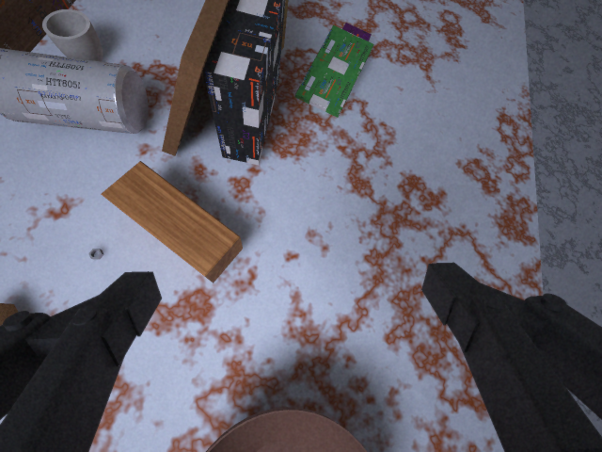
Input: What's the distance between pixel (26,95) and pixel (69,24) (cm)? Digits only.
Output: 13.2
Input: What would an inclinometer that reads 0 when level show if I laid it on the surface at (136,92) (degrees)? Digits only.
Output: 90
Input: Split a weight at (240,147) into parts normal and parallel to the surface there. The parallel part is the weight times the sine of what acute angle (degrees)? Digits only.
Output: 90
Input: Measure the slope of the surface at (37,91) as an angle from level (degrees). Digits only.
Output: 44
